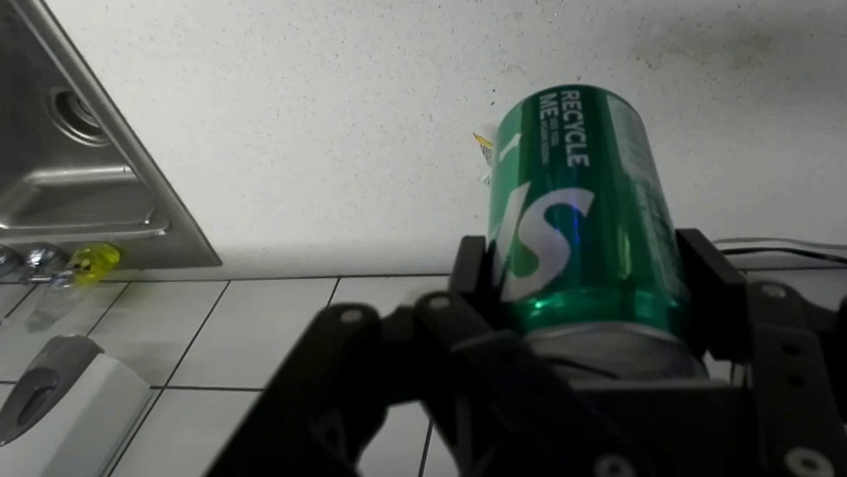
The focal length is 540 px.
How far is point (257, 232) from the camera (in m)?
0.84
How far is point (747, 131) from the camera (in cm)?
61.5
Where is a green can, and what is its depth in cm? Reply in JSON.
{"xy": [588, 265], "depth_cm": 13.0}
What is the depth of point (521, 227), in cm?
14.8
